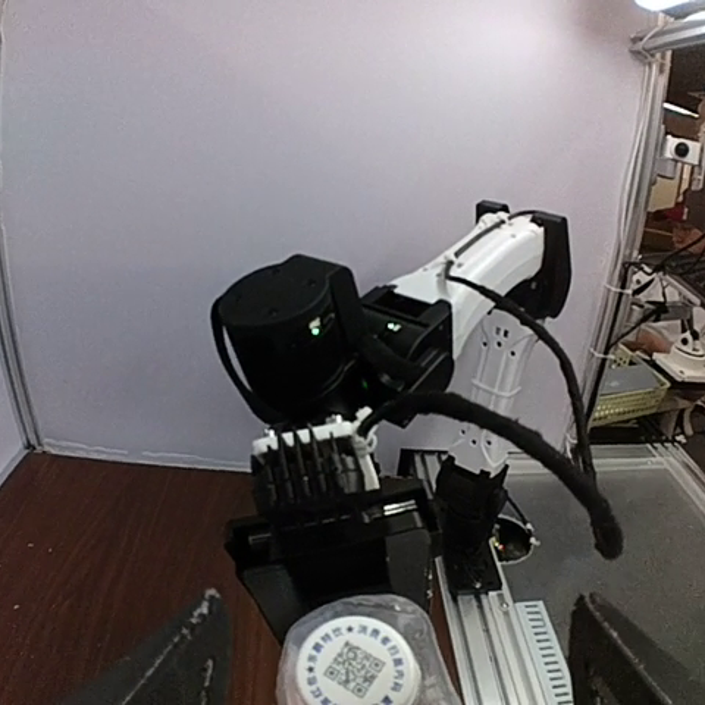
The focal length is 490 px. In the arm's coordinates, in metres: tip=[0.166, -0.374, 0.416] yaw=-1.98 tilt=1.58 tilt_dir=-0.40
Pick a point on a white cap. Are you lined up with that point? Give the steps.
White cap: at (354, 660)
Spot straight below the gripper: (395, 659)
Gap right in the image ≈ -0.010 m
Gap up in the image ≈ 0.000 m
Image right, in the arm's axes = (cos(yaw), sin(yaw)) = (cos(-1.98), sin(-1.98)) = (-0.398, -0.917)
Image up, in the arm's axes = (-sin(yaw), cos(yaw)) = (0.917, -0.398)
Move = gap right × image right + gap up × image up = -0.010 × (-0.398, -0.917) + 0.000 × (0.917, -0.398) = (0.004, 0.009) m
Target = tip + move = (0.166, -0.374) + (0.004, 0.009) = (0.170, -0.365) m
Length of the move = √(0.004² + 0.009²) = 0.010 m
Lined up (within 0.02 m)? 0.010 < 0.02, so yes
